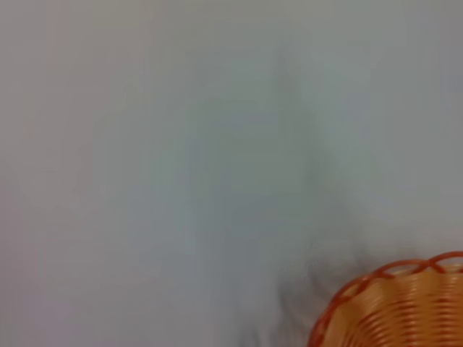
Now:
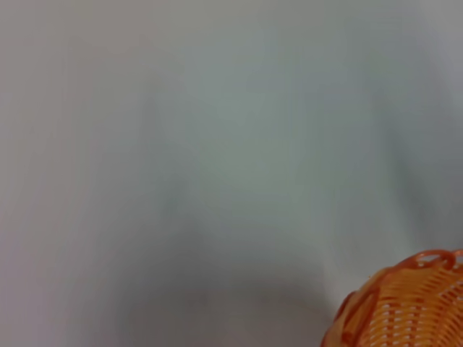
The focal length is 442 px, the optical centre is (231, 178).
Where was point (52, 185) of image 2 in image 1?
[188, 167]
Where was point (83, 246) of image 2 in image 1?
[222, 228]
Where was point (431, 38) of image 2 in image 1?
out of view
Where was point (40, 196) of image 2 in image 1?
[177, 178]
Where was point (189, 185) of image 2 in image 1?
[329, 162]
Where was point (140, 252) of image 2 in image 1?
[280, 235]
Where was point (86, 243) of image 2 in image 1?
[224, 226]
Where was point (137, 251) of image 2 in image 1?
[276, 235]
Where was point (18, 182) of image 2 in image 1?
[156, 165]
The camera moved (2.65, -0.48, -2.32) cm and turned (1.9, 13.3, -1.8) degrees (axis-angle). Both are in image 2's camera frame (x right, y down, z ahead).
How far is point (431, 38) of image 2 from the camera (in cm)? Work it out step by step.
Same point in image 1: out of view, so can't triangulate
Depth by eye ≈ 38.1 cm
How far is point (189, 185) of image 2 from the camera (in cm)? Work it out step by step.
Same point in image 1: (329, 162)
Lens distortion: small
With the camera's turn undone = (329, 162) rotated by (-1.9, -13.3, 1.8) degrees = (225, 178)
Parallax in x = 225 − 189 = 36 px
Pixels from centre = 225 − 231 = -6 px
Depth = (focal length × move right − pixels from centre × move ahead) / parallax = (442 × 2.65 − (-6) × (-2.32)) / 36 = (1171.3 − 13.92) / 36 = 1157.38 / 36 = 32.1 cm
